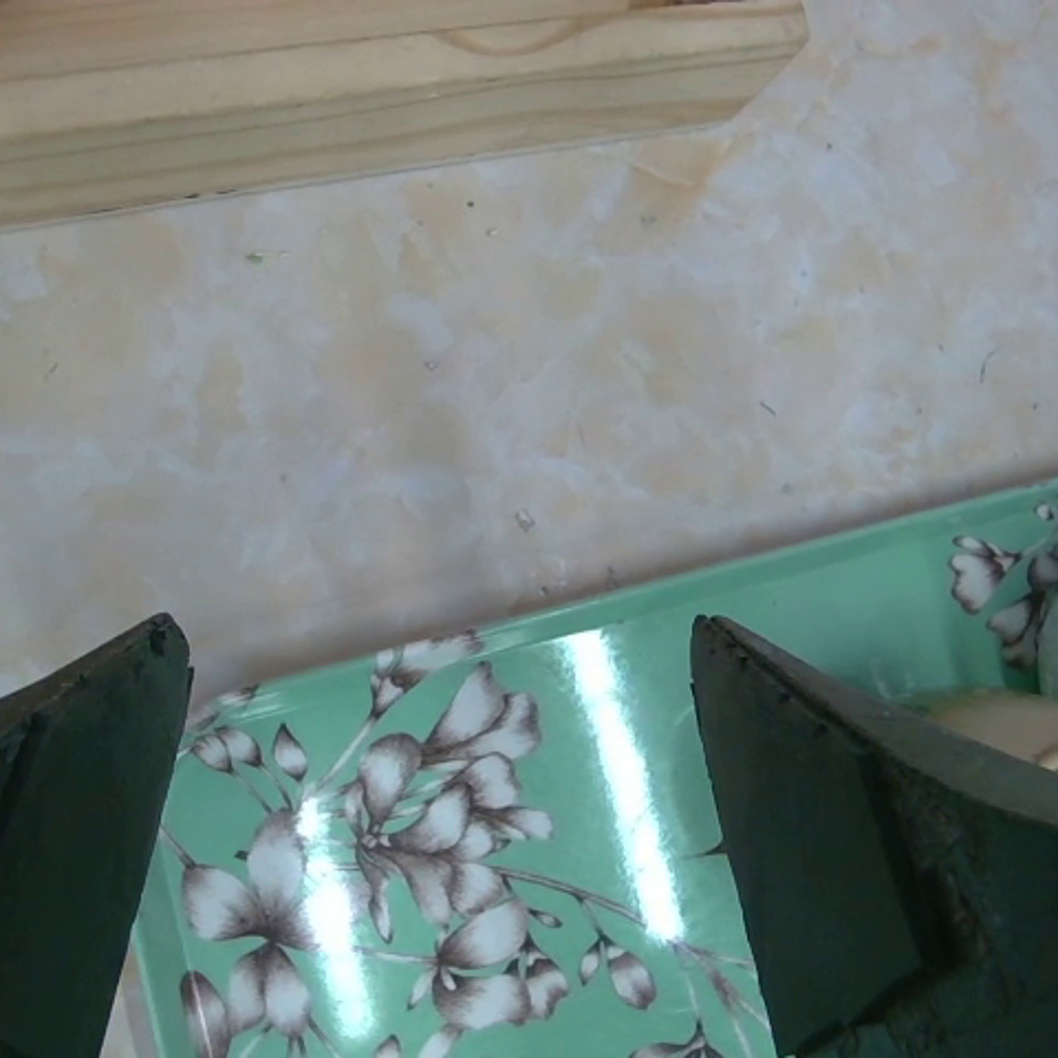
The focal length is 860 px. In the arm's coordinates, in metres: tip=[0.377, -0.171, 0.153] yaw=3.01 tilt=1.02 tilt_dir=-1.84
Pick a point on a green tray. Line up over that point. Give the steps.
Green tray: pixel (446, 847)
Spot straight below the gripper: (359, 646)
Offset right in the picture ≈ 0.029 m
Offset up in the picture ≈ -0.064 m
Picture right, in the arm's axes = (cos(yaw), sin(yaw)) = (cos(3.01), sin(3.01)) = (-0.991, 0.131)
Picture up, in the arm's axes = (-sin(yaw), cos(yaw)) = (-0.131, -0.991)
Move = offset right × picture right + offset up × picture up = 0.029 × (-0.991, 0.131) + (-0.064) × (-0.131, -0.991) = (-0.020, 0.067) m
Goal = tip + move = (0.377, -0.171) + (-0.020, 0.067) = (0.357, -0.104) m
Distance to move = √((-0.020)² + 0.067²) = 0.070 m
Lined up before moving (within 0.02 m)? 0.070 ≥ 0.02, so no
